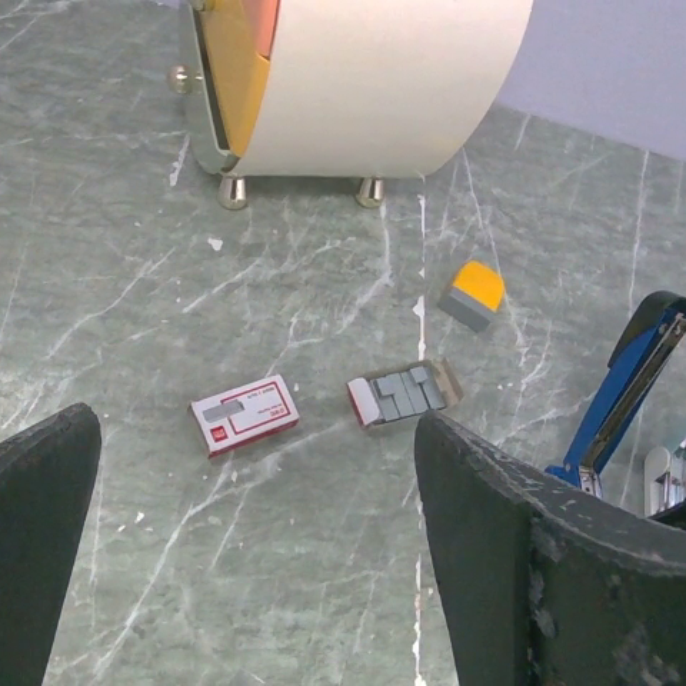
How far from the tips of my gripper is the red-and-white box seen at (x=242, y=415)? 277 millimetres
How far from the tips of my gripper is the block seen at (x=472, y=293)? 405 millimetres
